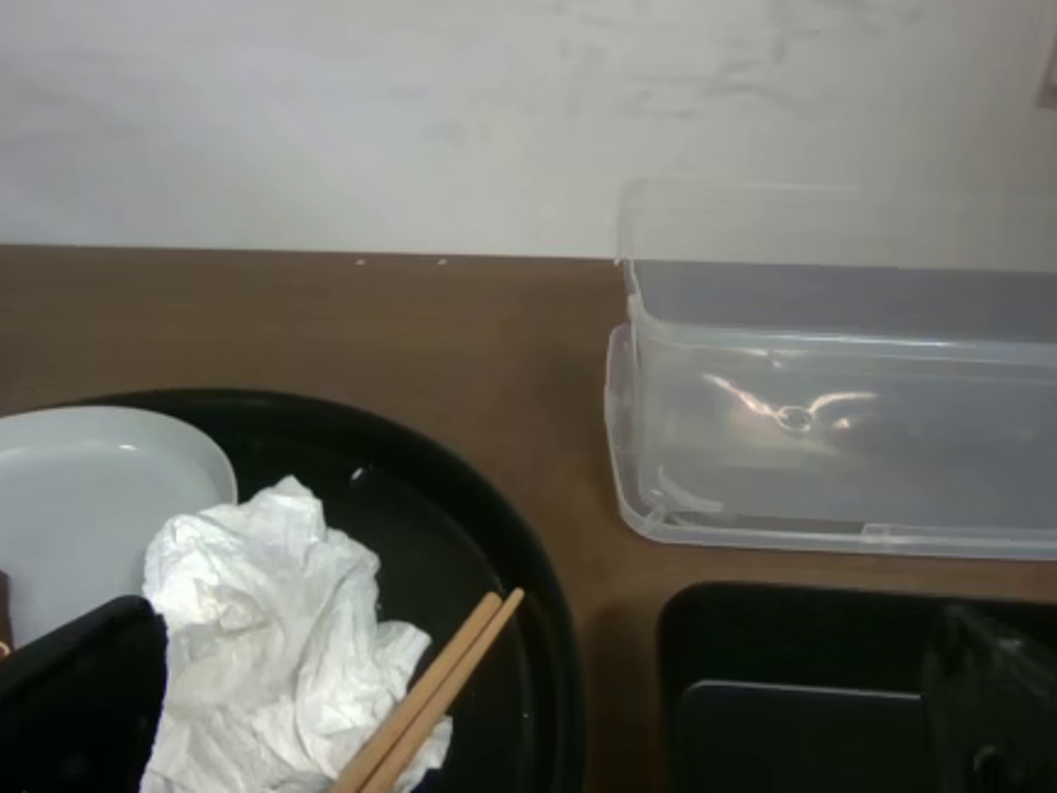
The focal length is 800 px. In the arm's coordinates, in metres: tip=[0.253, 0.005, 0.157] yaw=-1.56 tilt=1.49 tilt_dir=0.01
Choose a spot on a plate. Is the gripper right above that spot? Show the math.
Plate: pixel (42, 490)
Spot straight below the gripper: below the picture
Offset right in the picture ≈ -0.227 m
Offset up in the picture ≈ 0.215 m
Picture right, in the arm's axes = (cos(yaw), sin(yaw)) = (cos(-1.56), sin(-1.56)) = (0.011, -1.000)
Picture up, in the arm's axes = (-sin(yaw), cos(yaw)) = (1.000, 0.011)
Move = offset right · picture right + offset up · picture up = -0.227 · (0.011, -1.000) + 0.215 · (1.000, 0.011) = (0.213, 0.229) m
New position = tip + move = (0.253, 0.005) + (0.213, 0.229) = (0.466, 0.234) m
Distance to move = √(0.213² + 0.229²) = 0.313 m
Lined up (within 0.02 m)? 0.313 ≥ 0.02, so no
